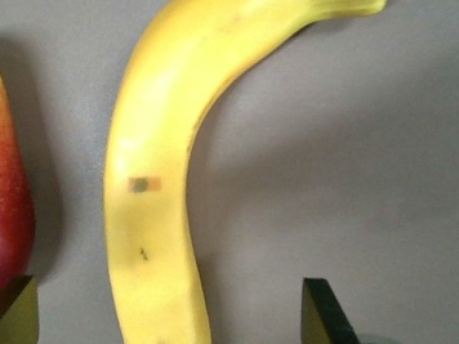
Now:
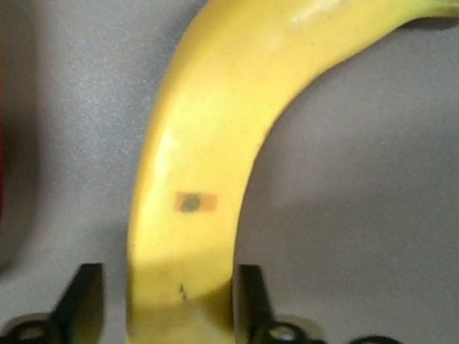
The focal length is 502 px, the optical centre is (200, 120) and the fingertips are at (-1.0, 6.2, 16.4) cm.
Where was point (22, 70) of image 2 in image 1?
[29, 107]
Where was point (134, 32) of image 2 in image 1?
[109, 59]
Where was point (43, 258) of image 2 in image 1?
[77, 254]
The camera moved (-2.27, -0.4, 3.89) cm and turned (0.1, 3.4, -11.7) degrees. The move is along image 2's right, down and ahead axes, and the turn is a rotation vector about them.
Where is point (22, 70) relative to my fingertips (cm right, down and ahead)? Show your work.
In image 1: (29, 107)
Lens distortion: small
With the camera's turn undone = (29, 107) rotated by (-0.1, -3.4, 11.7) degrees = (2, 69)
Shift in x = 2 − 22 = -20 px
Pixels from centre = 2 − 200 = -198 px
Depth = (focal length × move right − pixels from centre × move ahead) ÷ shift = (502 × (-2.27) − (-198) × 3.89) ÷ (-20) = (-1139.54 − (-770.22)) ÷ (-20) = -369.32 ÷ (-20) = 18.5 cm
Right of the camera = (x − centre x) × depth ÷ focal length = (22 − 200) × 18.5 ÷ 502 = -6.6 cm
Down from the camera = (y − centre y) × depth ÷ focal length = (70 − 120) × 18.5 ÷ 502 = -1.8 cm
Offset = (right, down, depth) − fingertips = (-6.6, -1.8, 18.5) − (-1.0, 6.2, 16.4) = (-5.6, -8.0, 2.1) cm
Would the fingertips close on that exact spot? no
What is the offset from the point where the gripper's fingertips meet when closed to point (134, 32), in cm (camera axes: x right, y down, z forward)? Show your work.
In image 1: (109, 59)
Lens distortion: small
With the camera's turn undone = (109, 59) rotated by (-0.1, -3.4, 11.7) degrees = (93, 39)
Shift in x = 93 − 134 = -41 px
Pixels from centre = 93 − 200 = -107 px
Depth = (focal length × move right − pixels from centre × move ahead) ÷ shift = (502 × (-2.27) − (-107) × 3.89) ÷ (-41) = (-1139.54 − (-416.23)) ÷ (-41) = -723.31 ÷ (-41) = 17.6 cm
Right of the camera = (x − centre x) × depth ÷ focal length = (134 − 200) × 17.6 ÷ 502 = -2.3 cm
Down from the camera = (y − centre y) × depth ÷ focal length = (32 − 120) × 17.6 ÷ 502 = -3.1 cm
Offset = (right, down, depth) − fingertips = (-2.3, -3.1, 17.6) − (-1.0, 6.2, 16.4) = (-1.3, -9.3, 1.2) cm
Would the fingertips close on that exact spot? no
